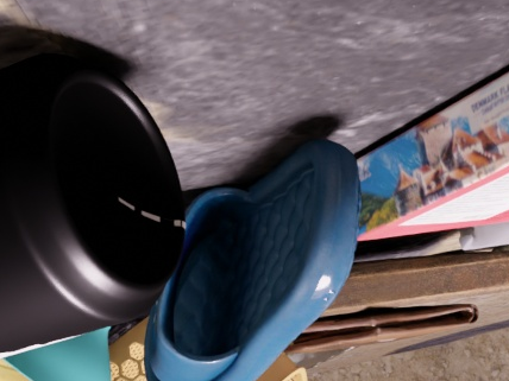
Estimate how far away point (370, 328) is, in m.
0.765
